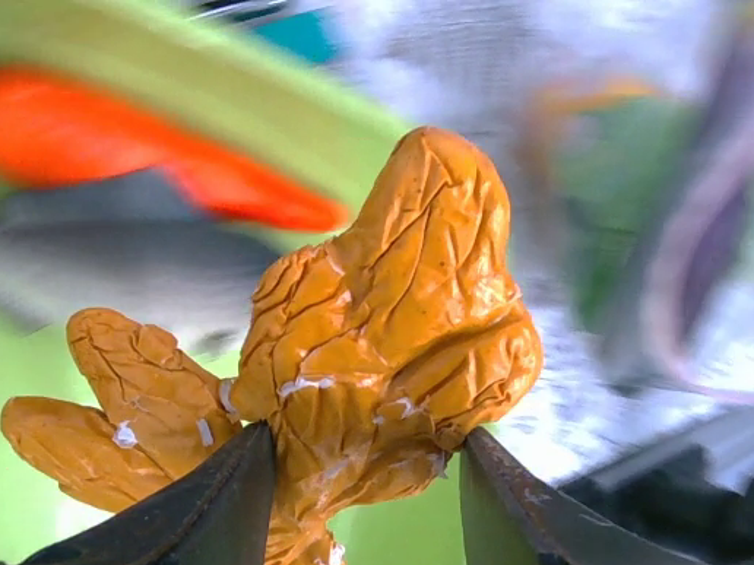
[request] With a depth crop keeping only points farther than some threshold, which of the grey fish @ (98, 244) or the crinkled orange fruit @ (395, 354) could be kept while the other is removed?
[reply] the grey fish
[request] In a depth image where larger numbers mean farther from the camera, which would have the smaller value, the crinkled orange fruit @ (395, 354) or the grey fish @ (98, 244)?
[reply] the crinkled orange fruit
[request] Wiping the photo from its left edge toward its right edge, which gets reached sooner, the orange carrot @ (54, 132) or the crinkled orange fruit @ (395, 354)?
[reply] the orange carrot
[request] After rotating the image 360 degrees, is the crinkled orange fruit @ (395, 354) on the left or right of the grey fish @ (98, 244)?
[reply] right
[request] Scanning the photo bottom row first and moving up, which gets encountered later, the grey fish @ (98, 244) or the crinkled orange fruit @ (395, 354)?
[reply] the grey fish
